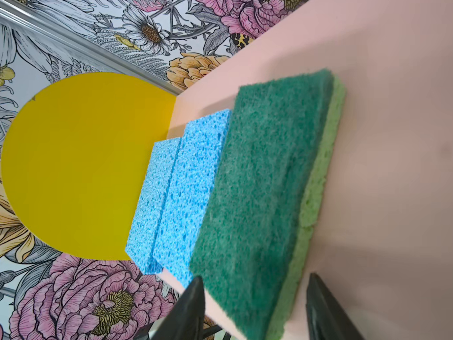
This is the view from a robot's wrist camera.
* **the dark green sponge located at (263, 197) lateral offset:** right 0.5 centimeters
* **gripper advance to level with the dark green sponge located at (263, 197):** 2.7 centimeters
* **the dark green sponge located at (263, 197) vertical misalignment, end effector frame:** up 2.3 centimeters
